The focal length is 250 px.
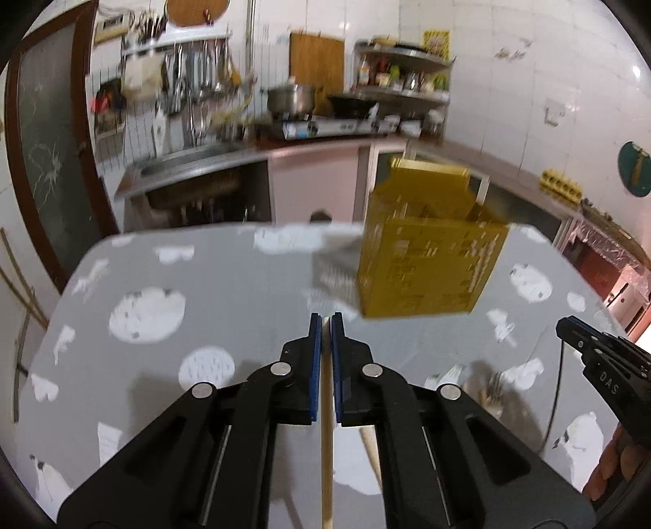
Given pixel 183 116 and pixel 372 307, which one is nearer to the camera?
pixel 372 307

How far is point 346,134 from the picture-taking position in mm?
1160

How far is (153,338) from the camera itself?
0.229 meters

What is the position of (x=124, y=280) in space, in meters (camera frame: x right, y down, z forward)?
(-0.306, 0.033, 0.291)

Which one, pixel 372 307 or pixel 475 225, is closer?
pixel 475 225

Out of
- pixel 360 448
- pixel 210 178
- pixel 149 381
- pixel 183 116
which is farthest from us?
pixel 183 116

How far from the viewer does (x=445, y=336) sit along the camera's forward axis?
0.259m

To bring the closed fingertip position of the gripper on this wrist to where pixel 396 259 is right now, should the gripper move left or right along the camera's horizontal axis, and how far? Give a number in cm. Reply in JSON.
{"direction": "right", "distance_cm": 6.8}

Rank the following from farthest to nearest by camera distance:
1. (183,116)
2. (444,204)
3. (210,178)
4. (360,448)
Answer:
(183,116) > (210,178) > (444,204) > (360,448)

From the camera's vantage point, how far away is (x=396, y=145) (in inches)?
51.91

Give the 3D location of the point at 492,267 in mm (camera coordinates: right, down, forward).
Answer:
(194, 9, 247)

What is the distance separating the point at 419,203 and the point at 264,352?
9.38 inches

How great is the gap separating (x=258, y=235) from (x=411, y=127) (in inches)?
61.80

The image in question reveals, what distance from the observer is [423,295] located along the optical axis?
0.264 m

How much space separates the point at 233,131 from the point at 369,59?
1.166 metres

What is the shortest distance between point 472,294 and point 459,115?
1.826 metres

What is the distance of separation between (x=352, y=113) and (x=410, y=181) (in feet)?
4.092

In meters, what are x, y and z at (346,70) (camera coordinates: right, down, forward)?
(0.149, -1.352, 1.423)

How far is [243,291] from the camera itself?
30.3 cm

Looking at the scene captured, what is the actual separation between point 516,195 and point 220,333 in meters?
1.346

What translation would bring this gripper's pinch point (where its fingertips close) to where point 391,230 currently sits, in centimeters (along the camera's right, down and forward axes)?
(5.8, -6.0, 8.3)

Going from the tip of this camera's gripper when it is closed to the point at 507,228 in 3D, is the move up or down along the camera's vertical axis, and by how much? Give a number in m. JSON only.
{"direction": "up", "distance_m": 0.067}

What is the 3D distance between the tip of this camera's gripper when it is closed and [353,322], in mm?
155

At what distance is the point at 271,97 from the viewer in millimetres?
1016

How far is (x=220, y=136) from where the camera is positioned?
3.844 ft

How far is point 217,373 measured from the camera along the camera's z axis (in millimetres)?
212

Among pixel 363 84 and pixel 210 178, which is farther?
pixel 363 84
